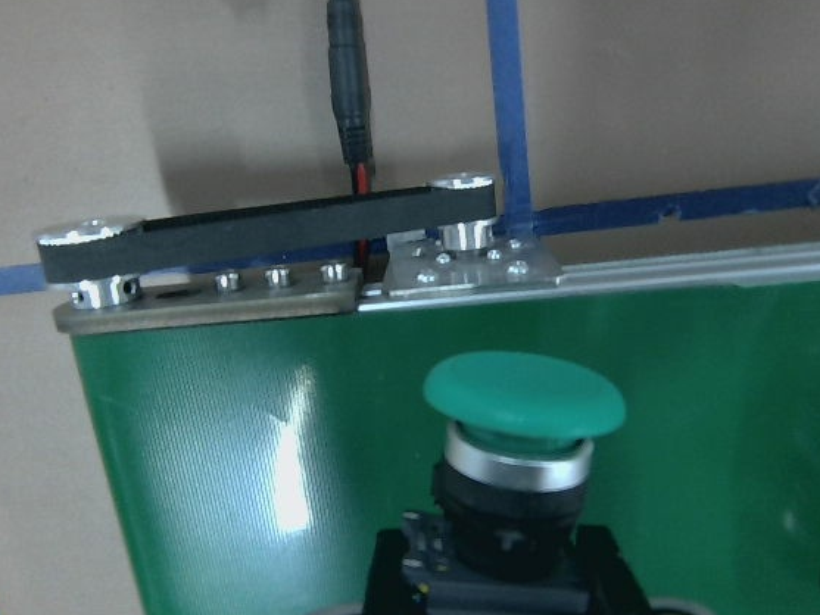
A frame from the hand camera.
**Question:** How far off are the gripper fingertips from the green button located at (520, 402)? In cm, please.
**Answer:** 5.5 cm

